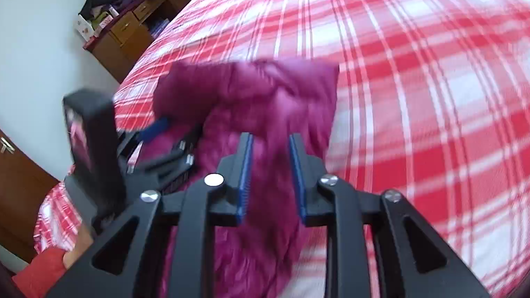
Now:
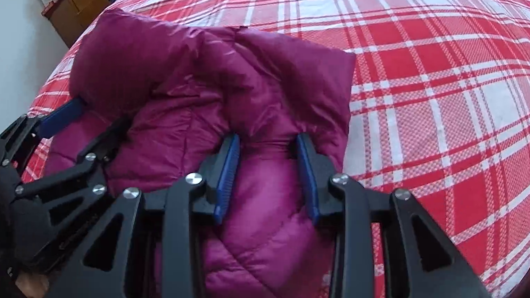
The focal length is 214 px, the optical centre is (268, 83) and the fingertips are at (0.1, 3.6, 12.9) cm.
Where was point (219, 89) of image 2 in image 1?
[254, 107]
